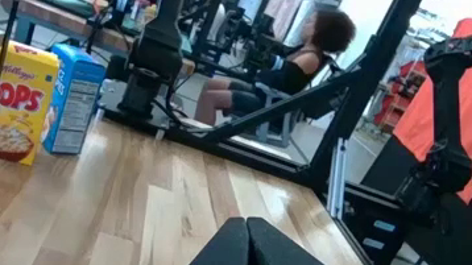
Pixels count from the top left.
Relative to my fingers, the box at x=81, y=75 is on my left.
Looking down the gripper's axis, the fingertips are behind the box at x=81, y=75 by 42 centimetres.
